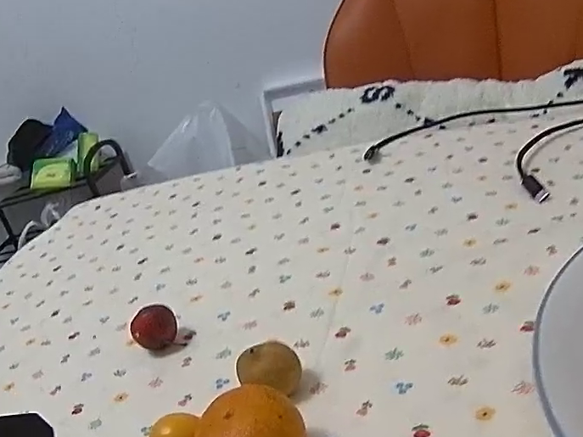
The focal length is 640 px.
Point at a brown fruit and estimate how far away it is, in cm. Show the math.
Position in the image: (271, 366)
Endpoints: (238, 357), (301, 373)
Size in the image = √((301 − 238)² + (373 − 357)²) = 65 px
Physical size ≈ 2.9 cm
Distance = focal length × physical size ÷ size in the image = 640 × 2.9 ÷ 65 = 28.6 cm
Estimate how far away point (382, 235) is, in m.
0.38
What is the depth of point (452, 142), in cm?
47.8
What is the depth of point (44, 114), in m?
1.97
